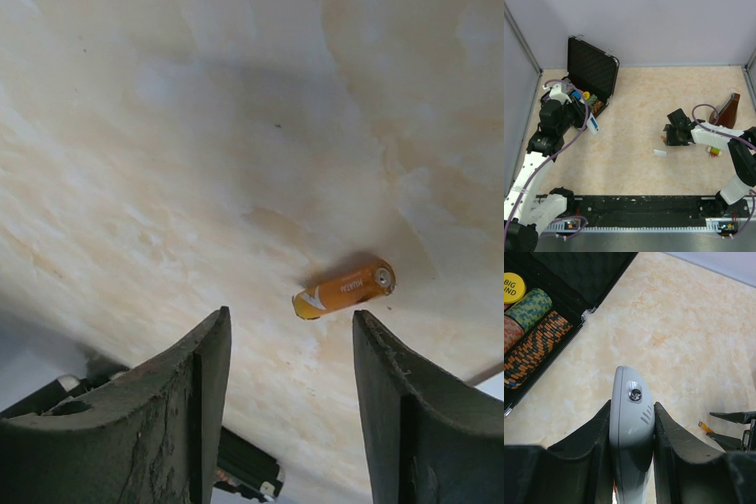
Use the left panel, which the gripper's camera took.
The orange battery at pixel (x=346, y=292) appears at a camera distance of 14.4 cm.
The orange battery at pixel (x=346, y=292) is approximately 1.1 cm in width.
